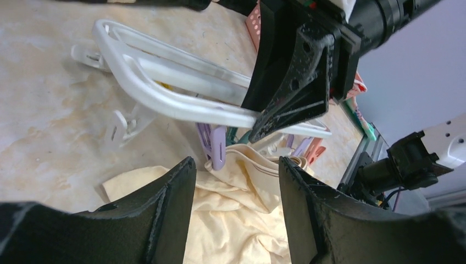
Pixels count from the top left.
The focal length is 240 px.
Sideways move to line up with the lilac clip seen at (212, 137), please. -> Close to 0.8 inches left.
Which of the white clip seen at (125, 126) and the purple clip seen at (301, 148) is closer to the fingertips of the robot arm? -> The answer is the white clip.
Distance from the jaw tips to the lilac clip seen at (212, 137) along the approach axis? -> Close to 1.9 inches.
